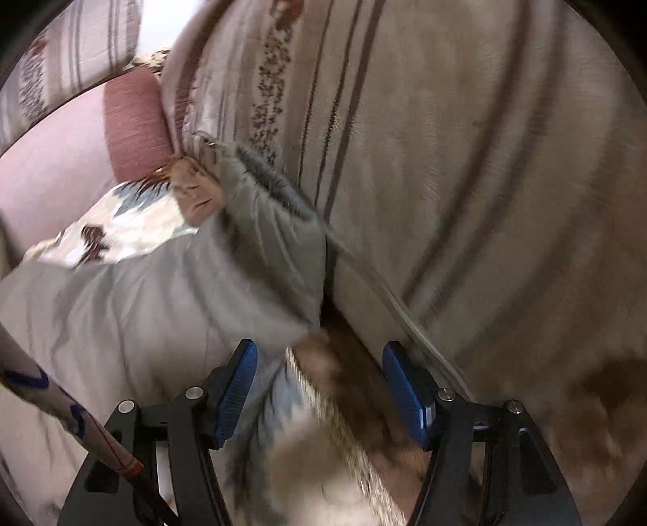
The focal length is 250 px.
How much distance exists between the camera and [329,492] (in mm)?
87

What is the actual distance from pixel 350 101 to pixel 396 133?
25mm

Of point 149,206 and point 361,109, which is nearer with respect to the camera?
point 361,109

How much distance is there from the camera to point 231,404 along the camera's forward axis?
0.243ft

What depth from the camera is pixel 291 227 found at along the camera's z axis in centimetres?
10.8

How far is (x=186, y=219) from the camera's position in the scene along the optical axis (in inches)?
8.85

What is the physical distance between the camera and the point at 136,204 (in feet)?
0.797

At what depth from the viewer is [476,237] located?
6.2 centimetres

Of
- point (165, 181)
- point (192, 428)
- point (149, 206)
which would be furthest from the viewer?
point (165, 181)

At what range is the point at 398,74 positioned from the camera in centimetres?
5.8

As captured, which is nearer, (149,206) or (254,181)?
(254,181)

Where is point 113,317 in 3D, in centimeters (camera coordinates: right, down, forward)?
(-15.7, 3.0, 13.8)

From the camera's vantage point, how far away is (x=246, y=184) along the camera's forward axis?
0.115 meters

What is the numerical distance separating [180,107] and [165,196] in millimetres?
162

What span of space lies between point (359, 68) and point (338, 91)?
1.5 cm

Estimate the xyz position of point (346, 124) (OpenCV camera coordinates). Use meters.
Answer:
(0.010, -0.061, 0.084)
